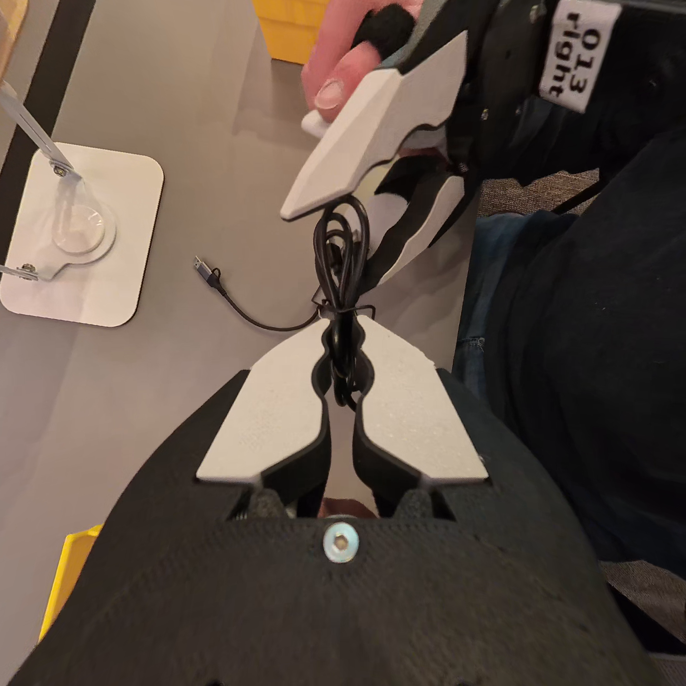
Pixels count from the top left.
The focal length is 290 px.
1. Quick one: pixel 179,102 nearer the lens than pixel 489,195? Format: JSON
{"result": true}
2. Distance of pixel 381,625 from the lens? Use mm. Format: JSON
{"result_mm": 40}
3. Find the distance between the grey table at 148,371 and the camera. Use mm. Format: JSON
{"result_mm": 356}
4. Which one's nearer, pixel 417,342 or pixel 437,395? Format: JSON
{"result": "pixel 437,395"}
5. Find the distance between the grey table at 148,371 and pixel 417,342. Use mm. Format: JSON
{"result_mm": 338}
6. Is pixel 101,409 nearer to the camera than pixel 678,136, or the other way round? Format: JSON
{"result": "pixel 678,136"}
